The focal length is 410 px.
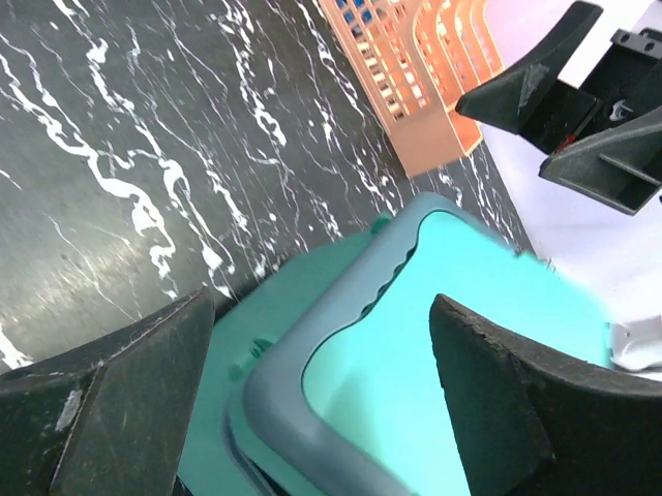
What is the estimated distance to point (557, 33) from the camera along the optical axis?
30.0cm

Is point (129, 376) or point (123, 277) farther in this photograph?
point (123, 277)

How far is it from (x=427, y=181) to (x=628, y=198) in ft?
1.205

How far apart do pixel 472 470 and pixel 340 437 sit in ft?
0.207

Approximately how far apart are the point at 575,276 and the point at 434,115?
648mm

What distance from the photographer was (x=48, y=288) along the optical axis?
249 mm

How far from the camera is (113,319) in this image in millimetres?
271

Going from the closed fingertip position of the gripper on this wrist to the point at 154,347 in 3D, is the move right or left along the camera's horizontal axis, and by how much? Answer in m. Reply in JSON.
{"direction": "left", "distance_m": 0.040}

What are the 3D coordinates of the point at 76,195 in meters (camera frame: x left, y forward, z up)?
(0.167, 0.272, 0.037)

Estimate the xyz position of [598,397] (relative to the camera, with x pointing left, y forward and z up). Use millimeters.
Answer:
(-39, 57, -21)

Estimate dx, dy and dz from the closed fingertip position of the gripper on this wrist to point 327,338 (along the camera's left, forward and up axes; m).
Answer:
(-0.004, 0.033, -0.021)

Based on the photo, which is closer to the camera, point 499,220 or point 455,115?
point 455,115

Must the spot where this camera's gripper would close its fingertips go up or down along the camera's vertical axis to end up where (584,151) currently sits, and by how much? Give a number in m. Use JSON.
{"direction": "up", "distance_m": 0.076}

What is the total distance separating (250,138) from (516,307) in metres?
0.277

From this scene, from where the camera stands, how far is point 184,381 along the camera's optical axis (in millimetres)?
122

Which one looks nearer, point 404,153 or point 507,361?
point 507,361

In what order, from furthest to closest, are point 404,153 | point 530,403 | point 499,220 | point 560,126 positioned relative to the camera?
1. point 499,220
2. point 404,153
3. point 560,126
4. point 530,403

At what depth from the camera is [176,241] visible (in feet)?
1.032

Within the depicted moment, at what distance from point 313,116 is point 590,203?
2.205 feet

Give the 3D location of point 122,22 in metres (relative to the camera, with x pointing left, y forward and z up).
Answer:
(0.162, 0.324, 0.185)

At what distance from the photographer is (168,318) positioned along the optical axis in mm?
114

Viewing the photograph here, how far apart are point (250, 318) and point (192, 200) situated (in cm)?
11.4

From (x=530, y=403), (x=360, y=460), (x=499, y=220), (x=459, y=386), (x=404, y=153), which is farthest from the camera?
(x=499, y=220)

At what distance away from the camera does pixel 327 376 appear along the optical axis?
6.69 inches

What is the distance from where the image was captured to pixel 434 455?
0.562ft

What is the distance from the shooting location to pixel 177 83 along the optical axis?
0.347 m

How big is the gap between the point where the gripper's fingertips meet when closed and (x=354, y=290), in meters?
0.060
